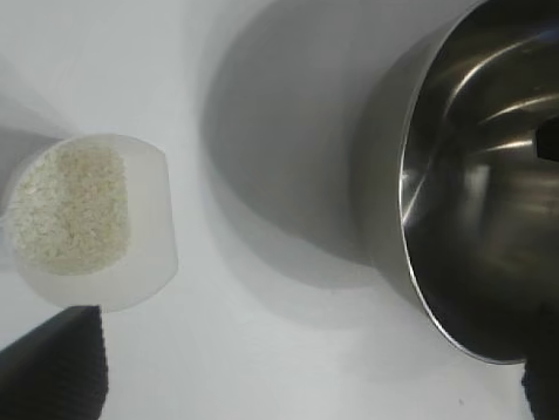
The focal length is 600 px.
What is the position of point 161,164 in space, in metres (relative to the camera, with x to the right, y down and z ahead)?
(-0.063, -0.024, 0.331)

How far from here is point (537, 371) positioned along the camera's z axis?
0.117m

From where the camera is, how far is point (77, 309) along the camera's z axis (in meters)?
0.119

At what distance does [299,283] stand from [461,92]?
6.58 inches

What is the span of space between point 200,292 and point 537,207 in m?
0.229

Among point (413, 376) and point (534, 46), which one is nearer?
point (534, 46)

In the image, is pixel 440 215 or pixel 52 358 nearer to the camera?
pixel 52 358

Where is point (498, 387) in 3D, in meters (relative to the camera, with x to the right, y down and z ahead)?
(0.188, 0.152, 0.511)

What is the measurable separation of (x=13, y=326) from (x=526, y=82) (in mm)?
332

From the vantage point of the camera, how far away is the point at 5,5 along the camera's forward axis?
29.8 cm

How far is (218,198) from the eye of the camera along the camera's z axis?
36.3cm

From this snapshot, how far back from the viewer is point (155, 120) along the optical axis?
0.340m

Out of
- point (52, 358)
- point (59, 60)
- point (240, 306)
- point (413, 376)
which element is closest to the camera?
point (52, 358)

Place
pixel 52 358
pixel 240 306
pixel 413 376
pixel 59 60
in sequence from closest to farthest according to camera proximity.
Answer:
pixel 52 358
pixel 59 60
pixel 240 306
pixel 413 376

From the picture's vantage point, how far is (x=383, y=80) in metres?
0.403

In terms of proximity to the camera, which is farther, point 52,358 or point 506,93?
point 506,93

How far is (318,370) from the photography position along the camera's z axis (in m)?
0.413

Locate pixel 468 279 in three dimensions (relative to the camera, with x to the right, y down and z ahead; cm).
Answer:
(12.6, 4.7, 39.7)

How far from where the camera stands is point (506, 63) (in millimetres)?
380

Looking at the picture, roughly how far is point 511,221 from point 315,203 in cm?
13.6

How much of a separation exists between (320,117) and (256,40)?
6.5 centimetres

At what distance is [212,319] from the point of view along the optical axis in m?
0.369

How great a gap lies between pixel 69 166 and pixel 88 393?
0.599 ft
